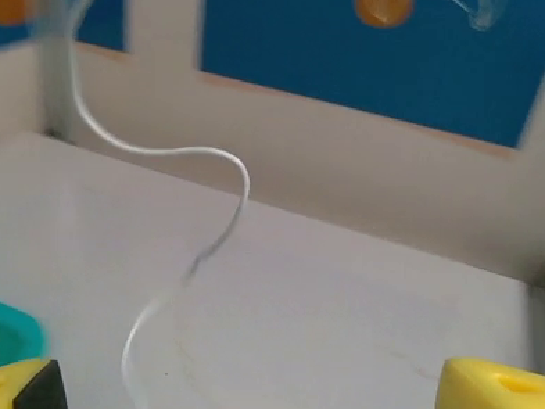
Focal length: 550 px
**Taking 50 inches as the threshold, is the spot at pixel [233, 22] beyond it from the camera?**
No

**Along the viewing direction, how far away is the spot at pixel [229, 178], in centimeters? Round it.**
It's 80 centimeters away.

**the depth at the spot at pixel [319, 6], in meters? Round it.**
0.64 meters.

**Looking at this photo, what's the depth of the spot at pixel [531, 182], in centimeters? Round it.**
It's roughly 65 centimeters from the lens.

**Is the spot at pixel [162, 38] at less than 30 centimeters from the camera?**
No

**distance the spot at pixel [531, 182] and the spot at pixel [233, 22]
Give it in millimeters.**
Somewhere around 409 millimeters.

